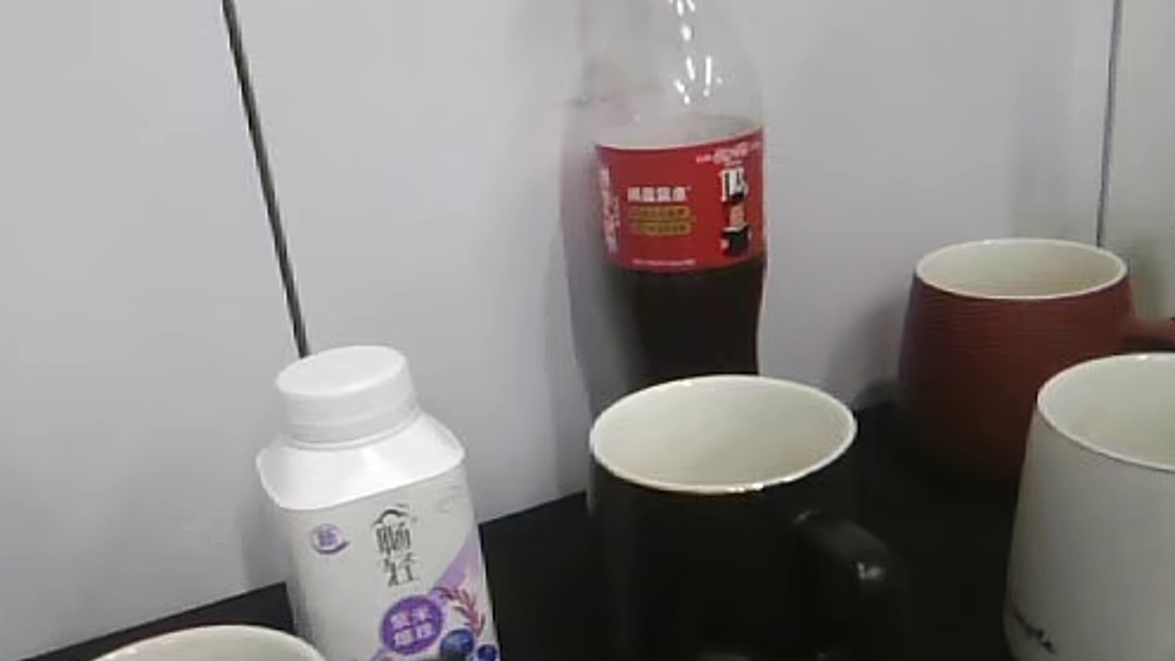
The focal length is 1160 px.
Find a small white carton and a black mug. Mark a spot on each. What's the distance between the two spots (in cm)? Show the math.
Small white carton: at (380, 543), depth ≈ 33.1 cm
Black mug: at (714, 543), depth ≈ 32.7 cm
Offset in the image plane ≈ 9.4 cm
Depth offset = 33.1 − 32.7 = 0.4 cm
Distance = √(offset in the image plane² + depth offset²) = √(9.4² + 0.4²) = 9.4 cm
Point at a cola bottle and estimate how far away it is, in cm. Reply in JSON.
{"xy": [676, 174], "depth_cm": 41.0}
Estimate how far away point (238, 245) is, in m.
0.426
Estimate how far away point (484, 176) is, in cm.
45.5
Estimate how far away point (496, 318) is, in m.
0.474
